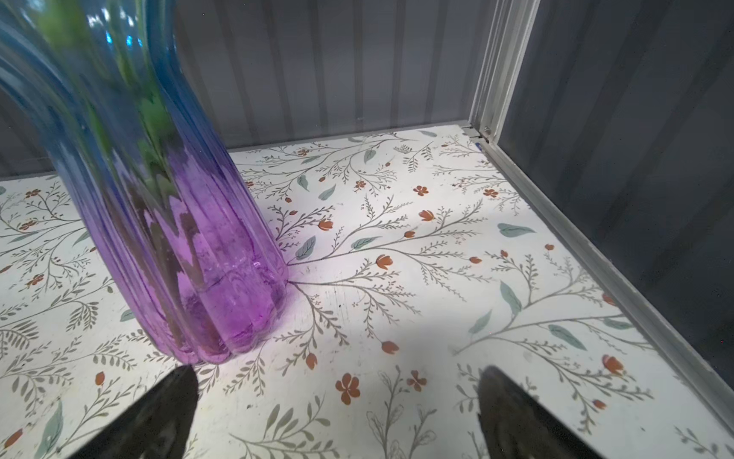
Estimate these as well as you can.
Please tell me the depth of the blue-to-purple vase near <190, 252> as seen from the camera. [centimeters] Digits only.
14.3
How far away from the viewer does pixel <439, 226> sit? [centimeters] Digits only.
29.8
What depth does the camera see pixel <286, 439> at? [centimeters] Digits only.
17.5
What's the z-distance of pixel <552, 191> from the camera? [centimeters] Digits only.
38.8
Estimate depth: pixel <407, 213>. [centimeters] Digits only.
31.3
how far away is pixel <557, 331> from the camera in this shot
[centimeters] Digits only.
22.7
